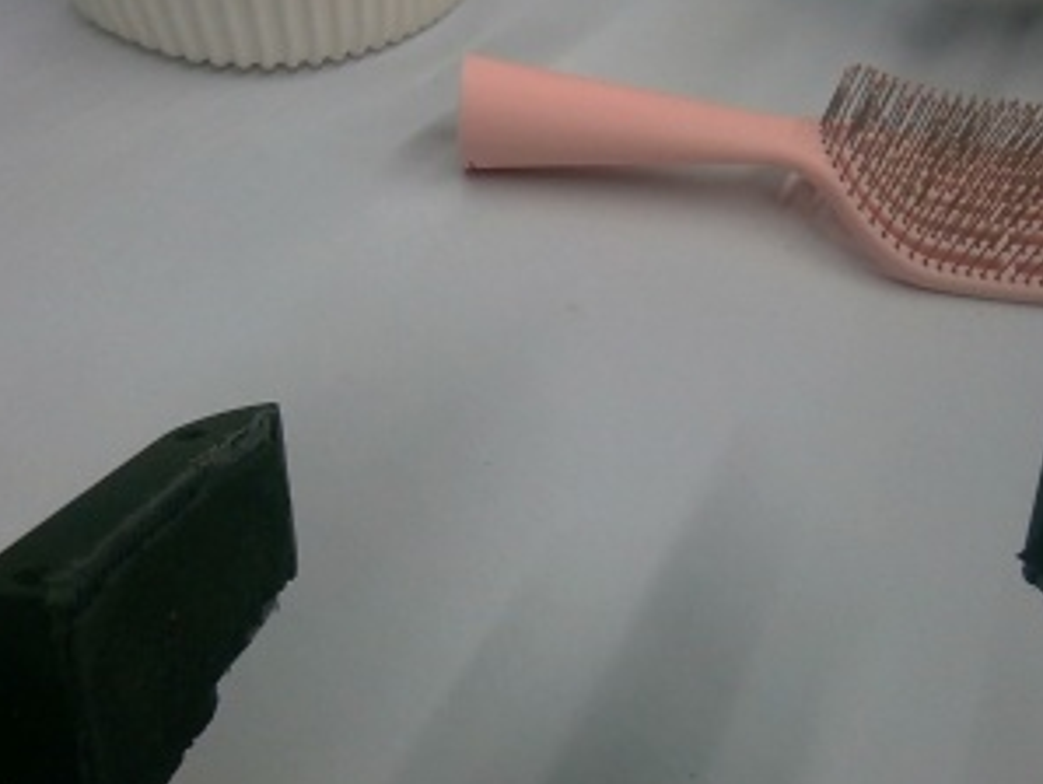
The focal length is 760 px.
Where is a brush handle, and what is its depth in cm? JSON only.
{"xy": [544, 117], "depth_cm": 20.5}
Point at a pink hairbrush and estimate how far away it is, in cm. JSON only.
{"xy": [1016, 201], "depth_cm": 23.2}
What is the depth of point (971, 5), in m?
0.34
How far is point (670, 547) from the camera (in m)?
0.16
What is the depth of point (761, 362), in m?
0.19
